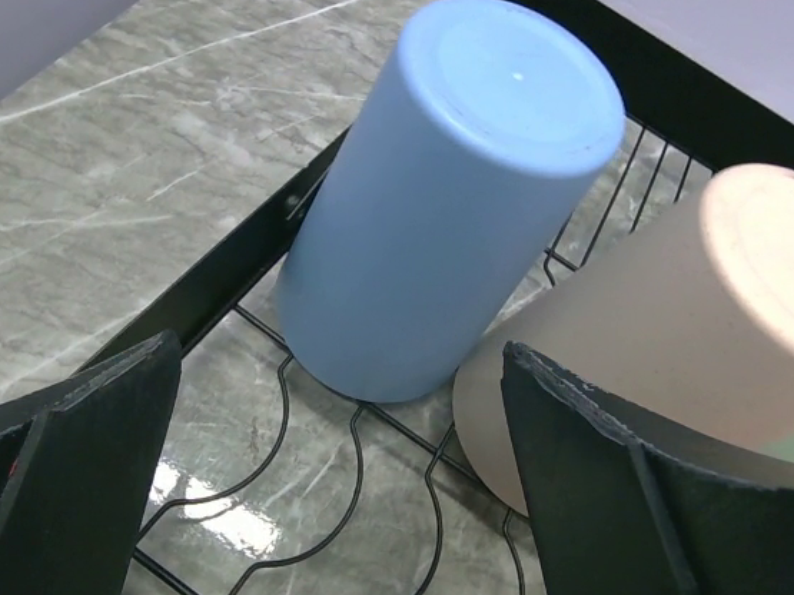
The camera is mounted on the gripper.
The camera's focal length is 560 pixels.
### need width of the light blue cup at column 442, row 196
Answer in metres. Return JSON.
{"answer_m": 0.061}

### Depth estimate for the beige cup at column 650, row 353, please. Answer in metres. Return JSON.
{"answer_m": 0.139}

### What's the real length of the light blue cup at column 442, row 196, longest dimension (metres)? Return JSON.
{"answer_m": 0.142}

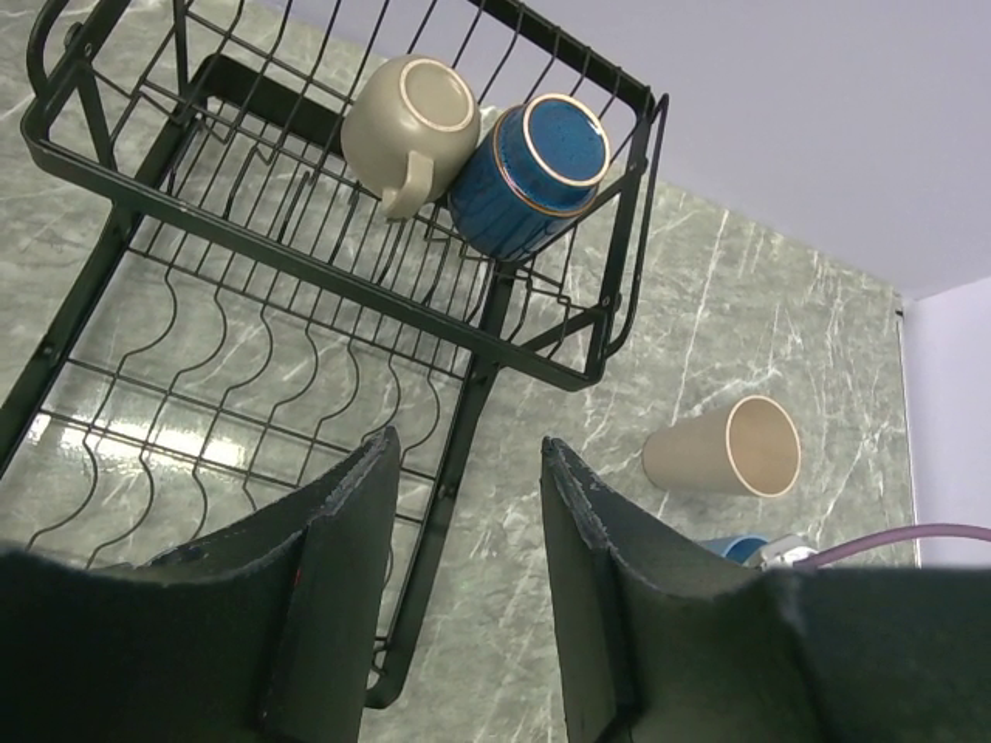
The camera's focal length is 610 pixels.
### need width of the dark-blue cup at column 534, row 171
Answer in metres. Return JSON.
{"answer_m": 0.062}

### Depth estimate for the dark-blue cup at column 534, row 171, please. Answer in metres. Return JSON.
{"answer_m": 0.286}

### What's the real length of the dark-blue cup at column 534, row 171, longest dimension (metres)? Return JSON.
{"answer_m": 0.095}

